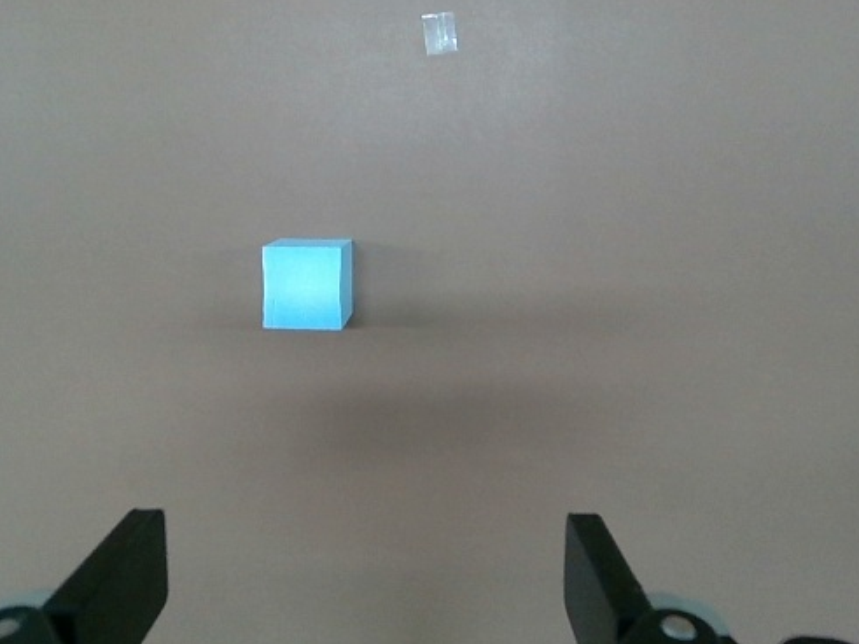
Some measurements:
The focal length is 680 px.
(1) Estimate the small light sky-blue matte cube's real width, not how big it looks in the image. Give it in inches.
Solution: 2.5
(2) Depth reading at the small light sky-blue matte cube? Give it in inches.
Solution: 19.5
